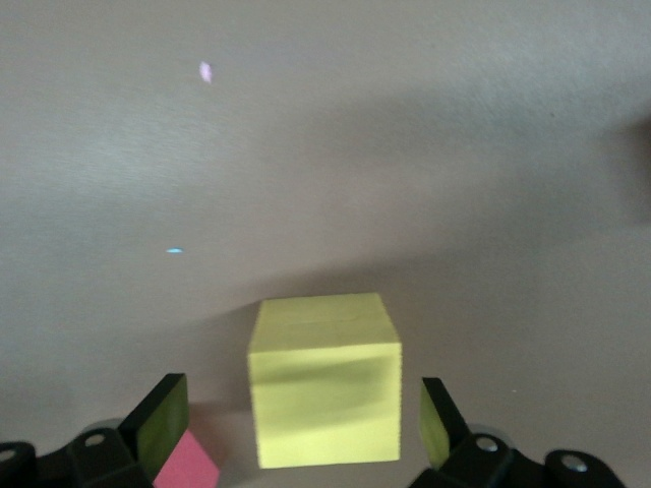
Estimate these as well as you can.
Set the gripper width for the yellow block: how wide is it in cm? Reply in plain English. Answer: About 6.4cm, judging by the image.
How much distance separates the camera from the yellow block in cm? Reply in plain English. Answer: Close to 16.7cm.
